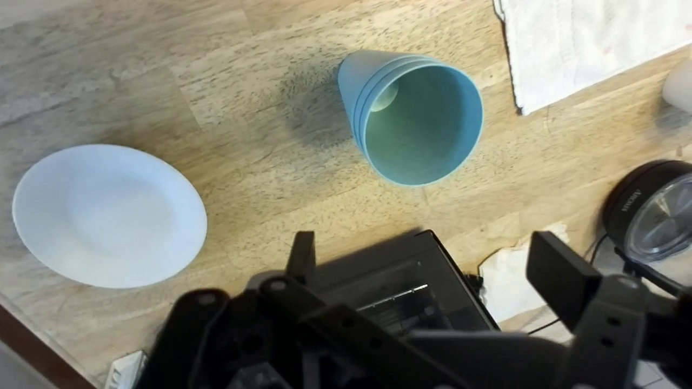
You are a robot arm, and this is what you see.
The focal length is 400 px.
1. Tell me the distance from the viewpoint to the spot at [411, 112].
36.7 cm
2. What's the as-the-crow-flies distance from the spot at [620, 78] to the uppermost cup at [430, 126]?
31.2 cm
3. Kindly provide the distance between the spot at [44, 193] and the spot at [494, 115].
48.0 cm
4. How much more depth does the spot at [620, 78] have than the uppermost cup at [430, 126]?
14.6 cm
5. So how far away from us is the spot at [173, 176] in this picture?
39.9 cm
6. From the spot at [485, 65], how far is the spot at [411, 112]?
13.0 cm
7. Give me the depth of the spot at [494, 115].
46.7 cm
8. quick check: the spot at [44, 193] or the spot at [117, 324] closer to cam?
The spot at [44, 193]
